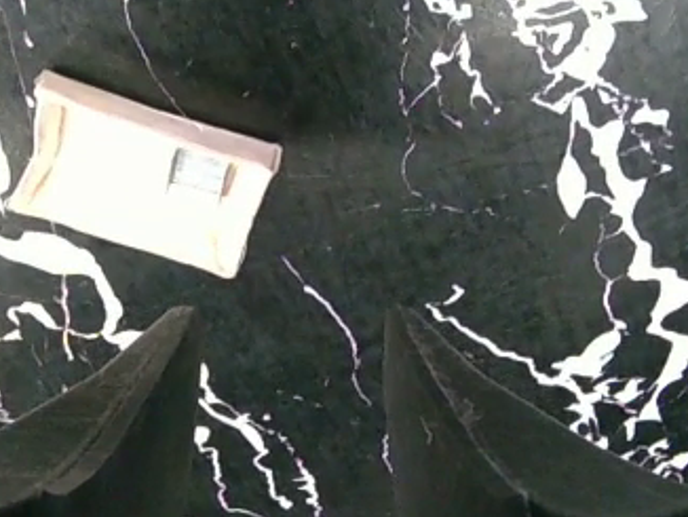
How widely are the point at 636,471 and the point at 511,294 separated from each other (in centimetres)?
13.2

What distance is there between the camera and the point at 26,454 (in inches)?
3.19

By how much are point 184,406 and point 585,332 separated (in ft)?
0.425

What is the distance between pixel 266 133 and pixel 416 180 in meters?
0.037

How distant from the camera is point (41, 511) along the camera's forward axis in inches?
2.37

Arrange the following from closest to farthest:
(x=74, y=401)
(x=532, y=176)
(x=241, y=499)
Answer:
(x=74, y=401)
(x=532, y=176)
(x=241, y=499)

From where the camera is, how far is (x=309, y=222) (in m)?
0.200

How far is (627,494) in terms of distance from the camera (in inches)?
2.80

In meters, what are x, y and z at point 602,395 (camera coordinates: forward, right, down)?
(0.233, 0.071, 0.037)

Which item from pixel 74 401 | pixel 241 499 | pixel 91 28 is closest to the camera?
pixel 74 401

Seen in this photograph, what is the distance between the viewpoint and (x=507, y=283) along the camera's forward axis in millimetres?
211

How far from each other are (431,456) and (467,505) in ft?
0.064

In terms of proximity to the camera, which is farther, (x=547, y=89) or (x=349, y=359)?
(x=349, y=359)

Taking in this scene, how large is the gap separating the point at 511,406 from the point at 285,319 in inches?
4.81

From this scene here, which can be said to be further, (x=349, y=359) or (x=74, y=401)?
(x=349, y=359)

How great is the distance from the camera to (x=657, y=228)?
20.2 centimetres

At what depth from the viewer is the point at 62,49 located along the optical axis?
175 millimetres

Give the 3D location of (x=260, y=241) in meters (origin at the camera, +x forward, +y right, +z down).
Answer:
(0.203, -0.021, -0.004)

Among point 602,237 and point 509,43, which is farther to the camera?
point 602,237

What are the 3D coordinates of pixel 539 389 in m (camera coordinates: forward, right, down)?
(0.232, 0.053, 0.036)

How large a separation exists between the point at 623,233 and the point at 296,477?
120 millimetres

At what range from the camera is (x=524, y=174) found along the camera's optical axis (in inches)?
7.61

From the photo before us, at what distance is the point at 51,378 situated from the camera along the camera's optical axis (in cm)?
22.9
